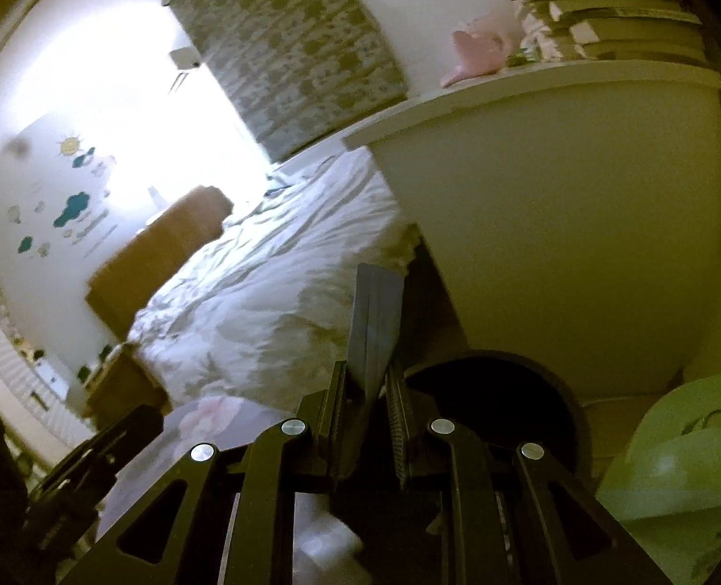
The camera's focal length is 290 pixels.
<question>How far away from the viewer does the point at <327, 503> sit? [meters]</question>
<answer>0.232 m</answer>
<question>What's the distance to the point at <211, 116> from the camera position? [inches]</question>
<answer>74.5 in</answer>
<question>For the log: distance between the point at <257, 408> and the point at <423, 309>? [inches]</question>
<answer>29.8 in</answer>
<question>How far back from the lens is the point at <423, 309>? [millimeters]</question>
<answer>1011 mm</answer>
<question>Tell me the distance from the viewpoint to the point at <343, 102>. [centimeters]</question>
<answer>148.6 cm</answer>
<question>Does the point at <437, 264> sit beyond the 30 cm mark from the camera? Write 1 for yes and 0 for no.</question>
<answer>1</answer>
